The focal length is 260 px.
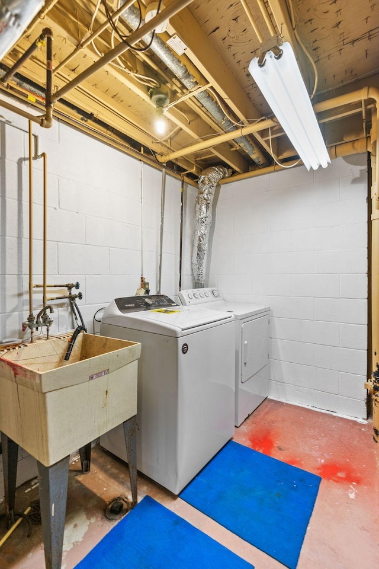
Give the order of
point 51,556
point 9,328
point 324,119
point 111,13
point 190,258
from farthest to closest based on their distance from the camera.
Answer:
point 190,258 > point 324,119 > point 9,328 > point 111,13 > point 51,556

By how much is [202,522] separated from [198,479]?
0.30 m

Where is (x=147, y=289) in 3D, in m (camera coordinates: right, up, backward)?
(-0.39, -0.05, -2.42)

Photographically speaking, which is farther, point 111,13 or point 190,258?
point 190,258

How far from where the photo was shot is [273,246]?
281 centimetres

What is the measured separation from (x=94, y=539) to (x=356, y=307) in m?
2.51

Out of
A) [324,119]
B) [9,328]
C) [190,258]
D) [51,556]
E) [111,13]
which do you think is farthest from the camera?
[190,258]

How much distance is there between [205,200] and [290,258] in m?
1.15

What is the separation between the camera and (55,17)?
1.25 meters

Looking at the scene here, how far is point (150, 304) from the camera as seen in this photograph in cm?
213

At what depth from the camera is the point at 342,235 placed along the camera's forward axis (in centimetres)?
241

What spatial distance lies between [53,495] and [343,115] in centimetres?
296

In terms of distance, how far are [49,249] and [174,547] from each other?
184cm

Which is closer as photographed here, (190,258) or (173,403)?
(173,403)

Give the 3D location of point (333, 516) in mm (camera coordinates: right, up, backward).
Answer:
(795, -1278, -1415)

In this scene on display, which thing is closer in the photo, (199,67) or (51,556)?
(51,556)

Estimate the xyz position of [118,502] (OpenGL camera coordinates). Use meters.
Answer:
(-0.41, -1.26, -1.49)

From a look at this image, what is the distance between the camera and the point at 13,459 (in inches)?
53.9

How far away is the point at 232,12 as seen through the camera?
1399 mm

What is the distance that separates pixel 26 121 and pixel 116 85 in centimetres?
67

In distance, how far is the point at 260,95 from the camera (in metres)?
1.98

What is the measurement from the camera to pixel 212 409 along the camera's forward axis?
180 centimetres

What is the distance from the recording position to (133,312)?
190 centimetres
